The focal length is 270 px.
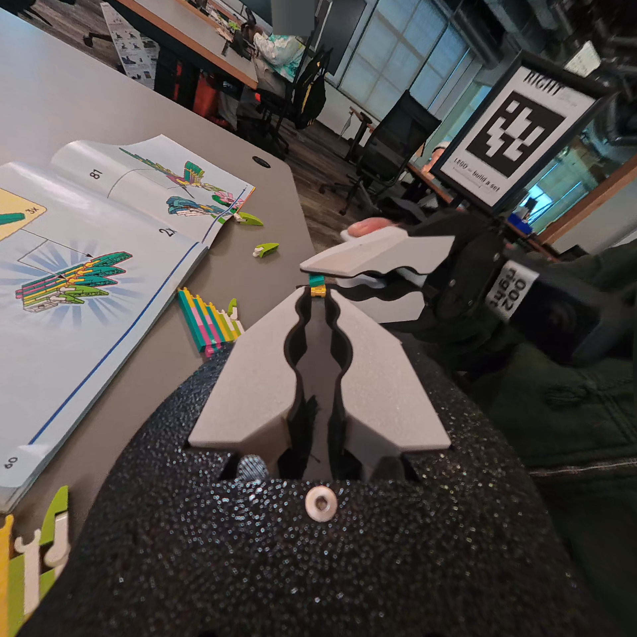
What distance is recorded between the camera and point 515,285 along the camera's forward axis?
19.1cm

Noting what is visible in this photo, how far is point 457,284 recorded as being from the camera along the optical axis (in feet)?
0.648

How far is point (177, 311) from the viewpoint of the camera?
185 millimetres

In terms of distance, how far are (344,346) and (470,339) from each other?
27.8 cm

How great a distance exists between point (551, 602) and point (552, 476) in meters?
0.245

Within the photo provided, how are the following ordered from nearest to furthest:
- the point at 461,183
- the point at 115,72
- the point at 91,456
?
the point at 91,456 < the point at 115,72 < the point at 461,183

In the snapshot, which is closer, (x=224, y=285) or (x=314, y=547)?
(x=314, y=547)

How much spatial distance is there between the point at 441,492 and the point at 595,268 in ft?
1.184

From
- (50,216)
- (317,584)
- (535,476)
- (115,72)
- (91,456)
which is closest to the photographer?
(317,584)

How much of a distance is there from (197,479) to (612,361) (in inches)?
12.27

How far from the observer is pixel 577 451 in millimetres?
210

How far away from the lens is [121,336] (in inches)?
5.94

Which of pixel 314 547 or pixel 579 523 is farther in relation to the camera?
pixel 579 523

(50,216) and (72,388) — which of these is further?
(50,216)

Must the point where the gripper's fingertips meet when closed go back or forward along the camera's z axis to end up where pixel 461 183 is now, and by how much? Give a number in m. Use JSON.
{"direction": "forward", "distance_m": 0.620}

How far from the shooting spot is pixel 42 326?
13.4 cm

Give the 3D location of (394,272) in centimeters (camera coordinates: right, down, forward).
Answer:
(5.9, -3.6, 21.0)

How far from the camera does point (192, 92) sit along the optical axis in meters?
2.115

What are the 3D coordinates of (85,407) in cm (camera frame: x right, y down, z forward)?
(-10.6, 4.1, 12.1)

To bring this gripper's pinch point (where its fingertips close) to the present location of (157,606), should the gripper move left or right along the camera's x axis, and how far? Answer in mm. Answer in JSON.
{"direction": "left", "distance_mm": 24}

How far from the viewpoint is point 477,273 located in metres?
0.200

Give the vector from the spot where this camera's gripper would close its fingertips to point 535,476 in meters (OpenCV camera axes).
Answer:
(0.179, 0.146, 0.068)

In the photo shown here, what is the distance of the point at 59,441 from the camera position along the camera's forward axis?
0.360 ft

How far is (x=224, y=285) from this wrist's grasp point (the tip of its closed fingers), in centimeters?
10.9

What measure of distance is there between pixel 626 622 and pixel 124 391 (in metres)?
0.302

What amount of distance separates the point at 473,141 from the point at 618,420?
810 millimetres

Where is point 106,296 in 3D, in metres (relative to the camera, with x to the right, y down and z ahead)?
(-0.127, -0.013, 0.161)
